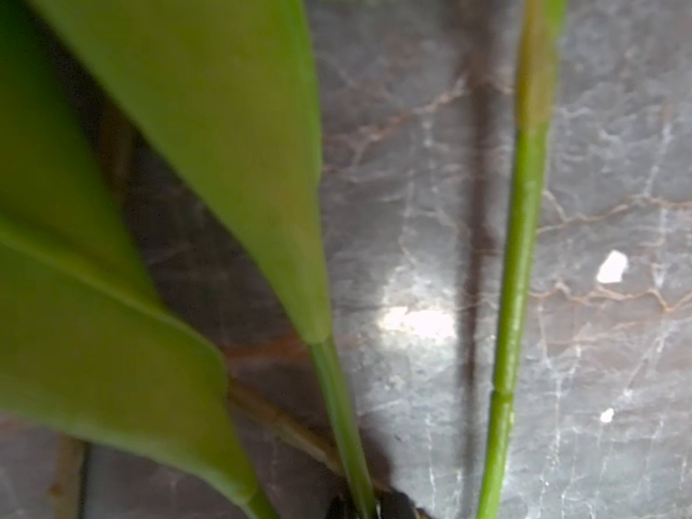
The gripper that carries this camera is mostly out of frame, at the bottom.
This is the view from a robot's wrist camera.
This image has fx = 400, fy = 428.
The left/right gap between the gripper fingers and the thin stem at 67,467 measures 0.056 meters to the left.
